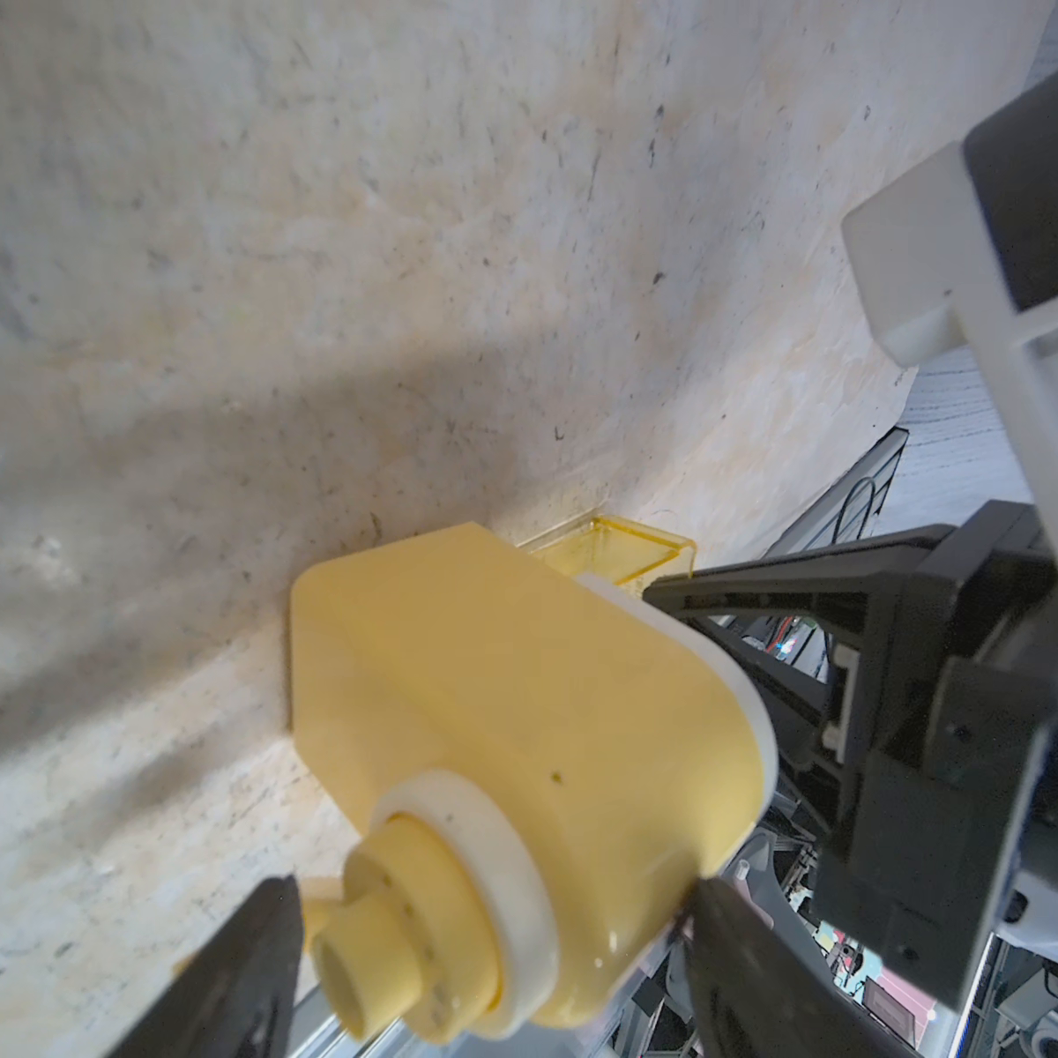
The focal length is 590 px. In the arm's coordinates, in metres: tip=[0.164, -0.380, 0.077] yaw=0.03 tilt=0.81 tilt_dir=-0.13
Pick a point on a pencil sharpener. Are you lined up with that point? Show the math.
Pencil sharpener: at (526, 696)
Where the gripper would land if lowered straight down: (330, 739)
Gap right in the picture: about 0.014 m
Gap up in the picture: about 0.027 m
Picture right, in the arm's axes = (cos(yaw), sin(yaw)) = (cos(0.03), sin(0.03)) = (1.000, 0.030)
Picture up, in the arm's axes = (-sin(yaw), cos(yaw)) = (-0.030, 1.000)
Move = gap right * picture right + gap up * picture up = 0.014 * (1.000, 0.030) + 0.027 * (-0.030, 1.000) = (0.013, 0.027) m
Goal = tip + move = (0.164, -0.380) + (0.013, 0.027) = (0.177, -0.353) m
Length of the move = sqrt(0.013^2 + 0.027^2) = 0.030 m
Lined up (within 0.02 m)? 0.030 >= 0.02, so no
